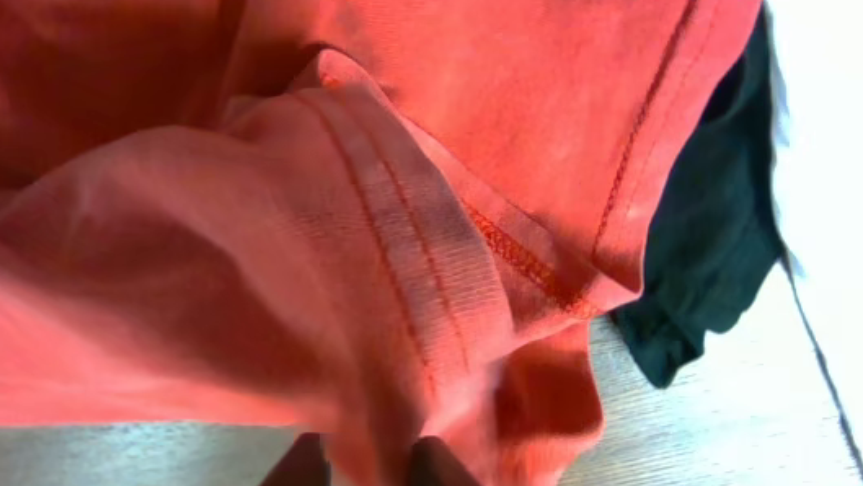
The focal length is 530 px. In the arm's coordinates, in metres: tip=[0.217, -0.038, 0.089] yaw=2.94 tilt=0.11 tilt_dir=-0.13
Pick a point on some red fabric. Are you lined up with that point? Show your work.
Red fabric: at (369, 261)
Where the gripper would land: (401, 252)
Gap right in the image ≈ -0.003 m
Gap up in the image ≈ 0.029 m
Image right, in the arm's axes = (cos(yaw), sin(yaw)) = (cos(2.94), sin(2.94)) = (-0.980, 0.200)
Image up, in the arm's axes = (-sin(yaw), cos(yaw)) = (-0.200, -0.980)
Move = gap right × image right + gap up × image up = -0.003 × (-0.980, 0.200) + 0.029 × (-0.200, -0.980) = (-0.003, -0.029) m
Goal = tip + move = (0.217, -0.038) + (-0.003, -0.029) = (0.214, -0.067) m
Length of the move = √((-0.003)² + (-0.029)²) = 0.029 m
Lined up (within 0.02 m)? 0.029 ≥ 0.02, so no
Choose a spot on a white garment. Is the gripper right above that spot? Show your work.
White garment: at (831, 10)
Where the gripper would land: (401, 252)
Gap right in the image ≈ 0.095 m
Gap up in the image ≈ 0.075 m
Image right, in the arm's axes = (cos(yaw), sin(yaw)) = (cos(2.94), sin(2.94)) = (-0.980, 0.200)
Image up, in the arm's axes = (-sin(yaw), cos(yaw)) = (-0.200, -0.980)
Move = gap right × image right + gap up × image up = 0.095 × (-0.980, 0.200) + 0.075 × (-0.200, -0.980) = (-0.108, -0.054) m
Goal = tip + move = (0.217, -0.038) + (-0.108, -0.054) = (0.109, -0.092) m
Length of the move = √((-0.108)² + (-0.054)²) = 0.121 m
Lined up (within 0.02 m)? 0.121 ≥ 0.02, so no
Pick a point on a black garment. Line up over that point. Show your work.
Black garment: at (715, 243)
Where the gripper would land: (401, 252)
Gap right in the image ≈ 0.095 m
Gap up in the image ≈ 0.011 m
Image right, in the arm's axes = (cos(yaw), sin(yaw)) = (cos(2.94), sin(2.94)) = (-0.980, 0.200)
Image up, in the arm's axes = (-sin(yaw), cos(yaw)) = (-0.200, -0.980)
Move = gap right × image right + gap up × image up = 0.095 × (-0.980, 0.200) + 0.011 × (-0.200, -0.980) = (-0.095, 0.008) m
Goal = tip + move = (0.217, -0.038) + (-0.095, 0.008) = (0.122, -0.030) m
Length of the move = √((-0.095)² + 0.008²) = 0.095 m
Already lined up (within 0.02 m)? 0.095 ≥ 0.02, so no
